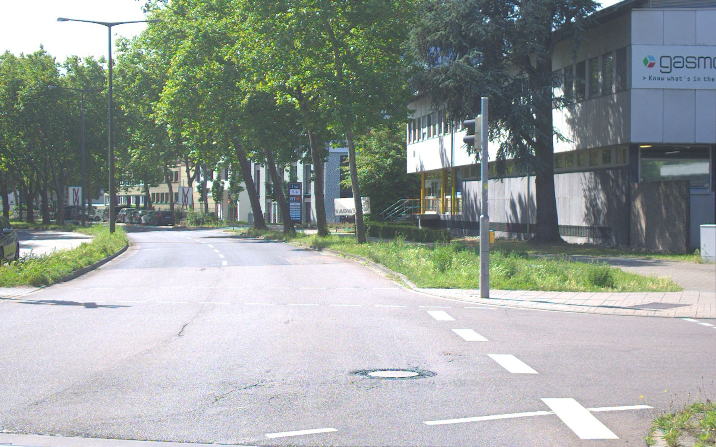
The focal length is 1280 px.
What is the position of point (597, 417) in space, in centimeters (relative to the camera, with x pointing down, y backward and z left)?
(143, -921, -175)

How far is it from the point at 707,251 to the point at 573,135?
36.3ft

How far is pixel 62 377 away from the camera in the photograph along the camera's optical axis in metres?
11.1

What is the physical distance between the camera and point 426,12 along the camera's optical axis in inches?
1573

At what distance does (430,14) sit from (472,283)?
2672 cm

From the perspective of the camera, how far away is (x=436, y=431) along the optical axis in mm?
8738

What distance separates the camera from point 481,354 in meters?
12.9

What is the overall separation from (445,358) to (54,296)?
10390mm

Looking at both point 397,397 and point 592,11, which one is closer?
point 397,397

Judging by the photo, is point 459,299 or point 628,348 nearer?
point 628,348

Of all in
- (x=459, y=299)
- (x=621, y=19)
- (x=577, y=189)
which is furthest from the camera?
(x=577, y=189)

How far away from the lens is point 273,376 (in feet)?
36.3

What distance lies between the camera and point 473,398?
32.8ft

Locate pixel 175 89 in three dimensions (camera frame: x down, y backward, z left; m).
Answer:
(-7.75, -77.28, 10.91)

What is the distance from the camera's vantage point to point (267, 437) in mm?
8435

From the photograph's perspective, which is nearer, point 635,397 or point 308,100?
point 635,397

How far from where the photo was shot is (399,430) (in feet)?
28.6

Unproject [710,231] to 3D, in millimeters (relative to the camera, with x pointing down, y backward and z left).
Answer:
(404, -41986, -11663)

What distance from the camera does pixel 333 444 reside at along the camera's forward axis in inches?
325

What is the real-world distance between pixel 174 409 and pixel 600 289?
14980 millimetres

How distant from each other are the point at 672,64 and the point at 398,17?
9.75 metres

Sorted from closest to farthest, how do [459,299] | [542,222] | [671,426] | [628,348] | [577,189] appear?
[671,426] < [628,348] < [459,299] < [577,189] < [542,222]

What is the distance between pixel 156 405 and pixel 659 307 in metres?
11.9
